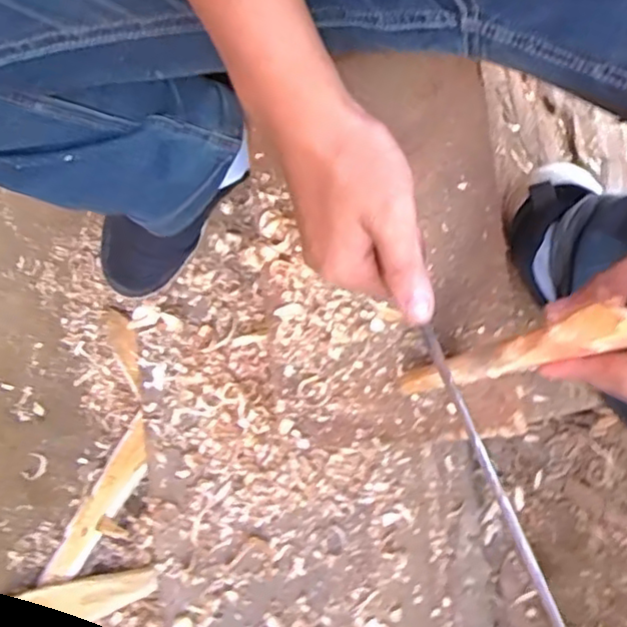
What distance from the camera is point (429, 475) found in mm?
634

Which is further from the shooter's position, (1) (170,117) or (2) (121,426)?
(2) (121,426)

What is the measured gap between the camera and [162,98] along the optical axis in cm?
47.1

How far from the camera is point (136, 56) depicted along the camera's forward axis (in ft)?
1.148

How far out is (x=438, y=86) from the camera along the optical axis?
0.473 meters

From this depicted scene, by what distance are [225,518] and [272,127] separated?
44.5cm

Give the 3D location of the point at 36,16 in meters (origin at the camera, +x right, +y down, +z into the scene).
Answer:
(-0.131, -0.141, 0.304)

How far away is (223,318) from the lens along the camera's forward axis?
656 mm

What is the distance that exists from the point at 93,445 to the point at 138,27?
0.649 m

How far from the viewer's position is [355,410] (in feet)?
1.571

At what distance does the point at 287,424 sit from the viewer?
492mm

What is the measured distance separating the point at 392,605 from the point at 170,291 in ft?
1.245

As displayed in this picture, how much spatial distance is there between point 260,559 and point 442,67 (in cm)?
47.5

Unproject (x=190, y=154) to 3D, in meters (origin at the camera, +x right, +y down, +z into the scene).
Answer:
(-0.101, -0.131, 0.527)

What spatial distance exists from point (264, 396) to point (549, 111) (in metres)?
0.393

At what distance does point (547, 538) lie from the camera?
0.693 m

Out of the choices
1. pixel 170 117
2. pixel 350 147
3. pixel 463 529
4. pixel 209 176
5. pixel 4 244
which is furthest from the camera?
pixel 4 244

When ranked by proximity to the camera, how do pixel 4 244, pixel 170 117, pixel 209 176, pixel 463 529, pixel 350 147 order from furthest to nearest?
pixel 4 244 > pixel 463 529 > pixel 209 176 > pixel 170 117 > pixel 350 147

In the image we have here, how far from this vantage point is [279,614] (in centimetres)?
62.6

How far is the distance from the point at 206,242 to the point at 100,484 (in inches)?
14.64

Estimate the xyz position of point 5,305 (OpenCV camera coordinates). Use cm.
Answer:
(-38.9, -0.9, 80.8)

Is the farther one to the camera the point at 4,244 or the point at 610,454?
the point at 4,244

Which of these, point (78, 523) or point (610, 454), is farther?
point (78, 523)
